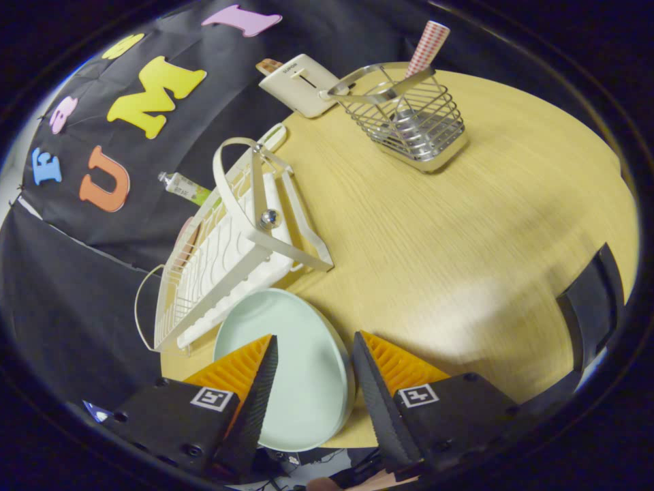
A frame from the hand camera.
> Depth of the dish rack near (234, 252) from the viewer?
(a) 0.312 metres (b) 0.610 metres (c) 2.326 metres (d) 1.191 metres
(a)
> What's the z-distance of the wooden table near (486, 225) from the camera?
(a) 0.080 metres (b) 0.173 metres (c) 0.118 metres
(c)
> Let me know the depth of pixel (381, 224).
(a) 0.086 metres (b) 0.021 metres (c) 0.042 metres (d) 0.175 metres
(d)
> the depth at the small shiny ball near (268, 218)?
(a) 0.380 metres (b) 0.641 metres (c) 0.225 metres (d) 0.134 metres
(d)
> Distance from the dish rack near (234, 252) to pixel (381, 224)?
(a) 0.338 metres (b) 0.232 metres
(b)
